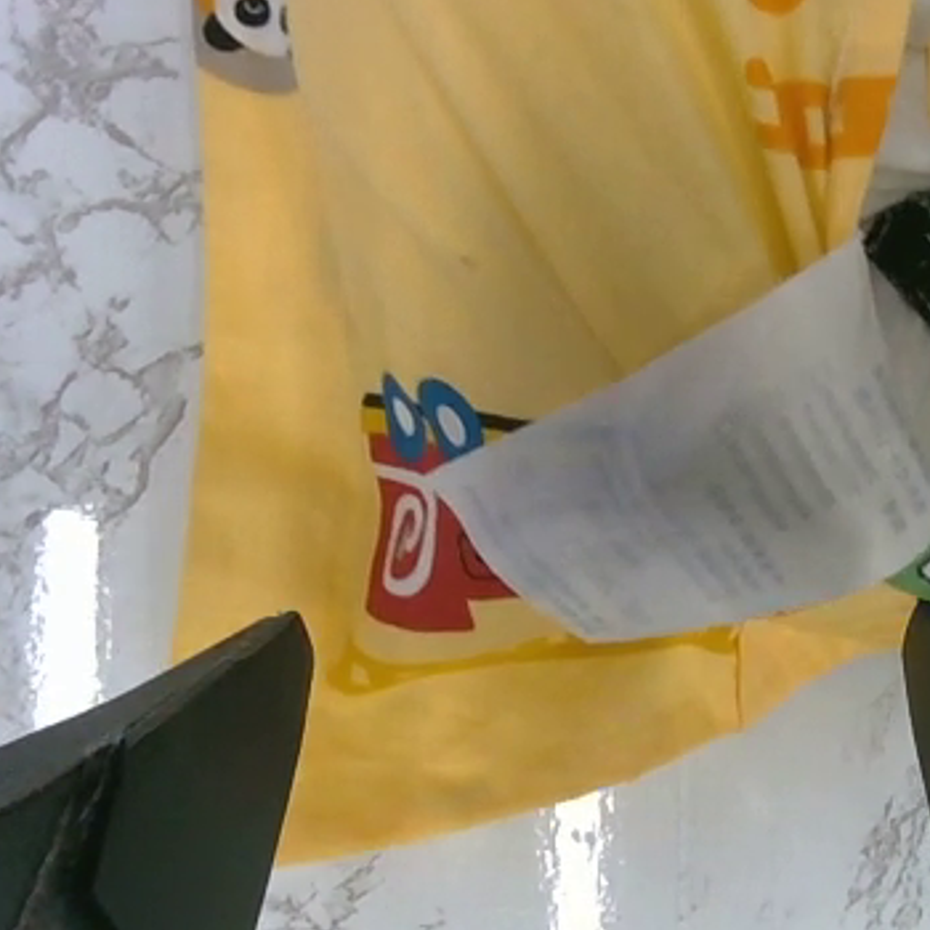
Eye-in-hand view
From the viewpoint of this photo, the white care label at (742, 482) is 163 mm away.
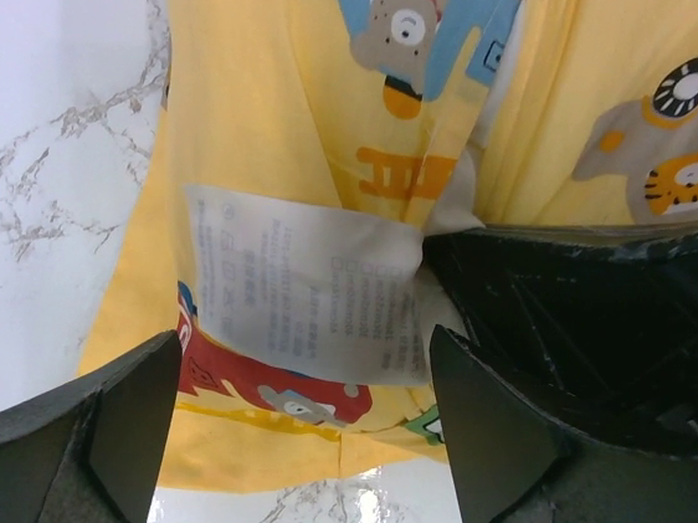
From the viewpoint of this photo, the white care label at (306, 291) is 147 mm away.
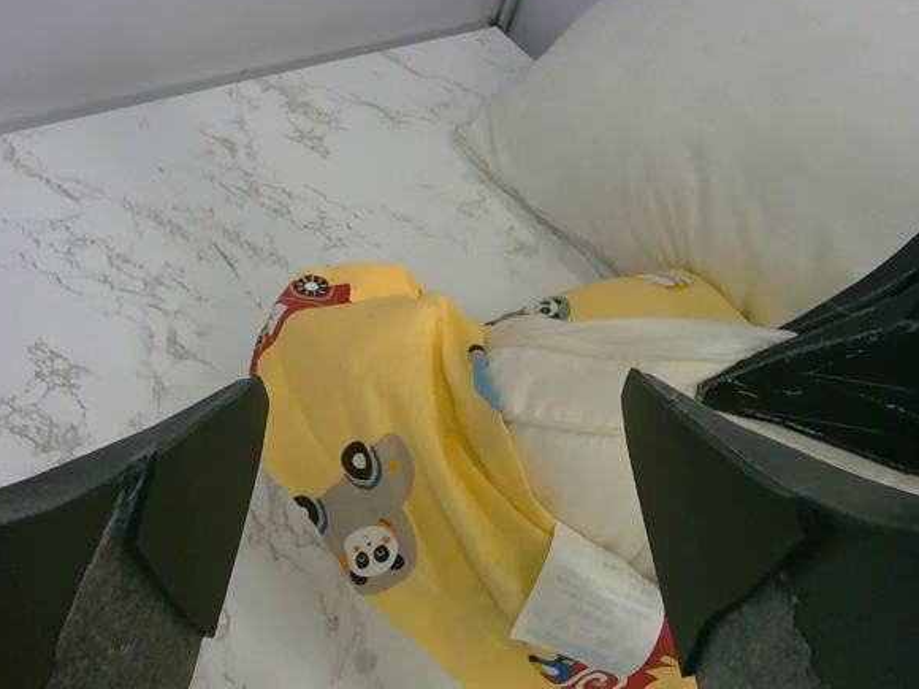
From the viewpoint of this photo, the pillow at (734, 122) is 488 mm away.
